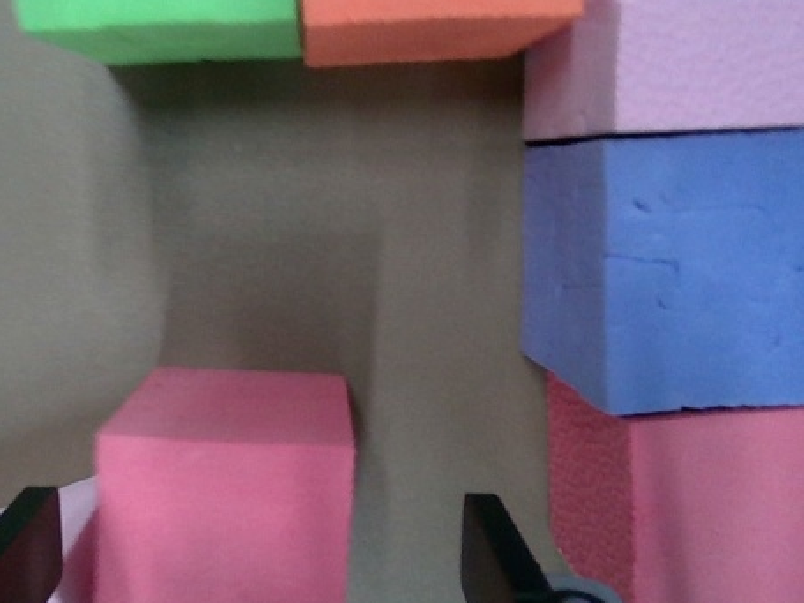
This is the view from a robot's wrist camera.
- Scanning upward from the bottom edge of the image, which of the red block at (224, 519) or the purple block at (750, 7) do you hit last?
- The purple block.
- Suppose the robot spins its wrist half a turn around the camera's viewing axis. Would the red block at (224, 519) then appear right or left of the purple block at (750, 7)?
- Right.
- If a plan requires the purple block at (750, 7) to be right of the gripper in the camera view, is that requirement met?
- Yes.
